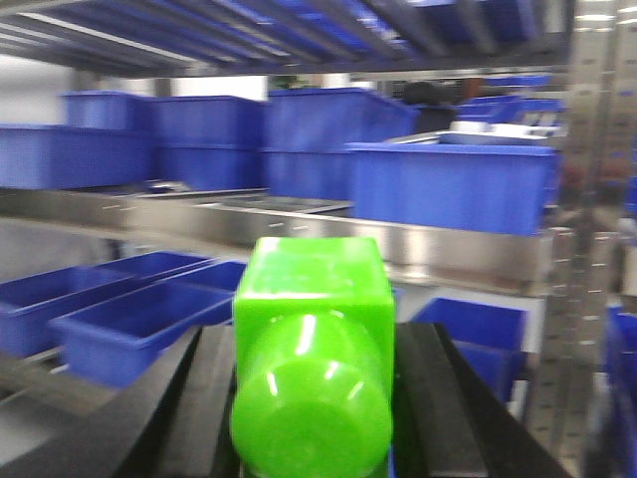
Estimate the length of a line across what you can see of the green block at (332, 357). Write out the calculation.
Physical span ≈ 2.9 cm
Opposite edges: (236, 356), (394, 359)
Apparent span = √((394 - 236)² + (359 - 356)²) = 158 px
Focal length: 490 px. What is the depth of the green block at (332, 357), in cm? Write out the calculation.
Distance = focal length × physical span / apparent span = 490 × 2.9 / 158 = 9.0 cm
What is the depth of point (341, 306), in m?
0.090
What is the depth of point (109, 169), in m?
1.534
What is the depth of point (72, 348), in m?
1.495
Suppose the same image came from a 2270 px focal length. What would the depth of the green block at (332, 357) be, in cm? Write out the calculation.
Distance = focal length × physical span / apparent span = 2270 × 2.9 / 158 = 41.7 cm
